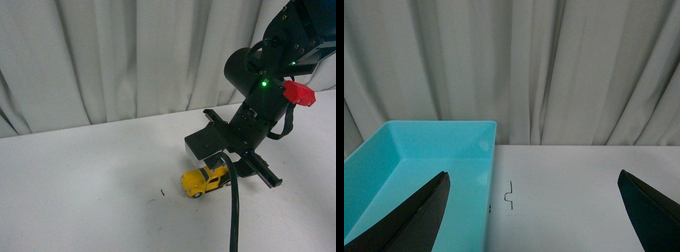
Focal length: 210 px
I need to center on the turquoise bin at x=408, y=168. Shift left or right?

left

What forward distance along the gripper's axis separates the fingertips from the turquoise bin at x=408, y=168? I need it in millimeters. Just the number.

287

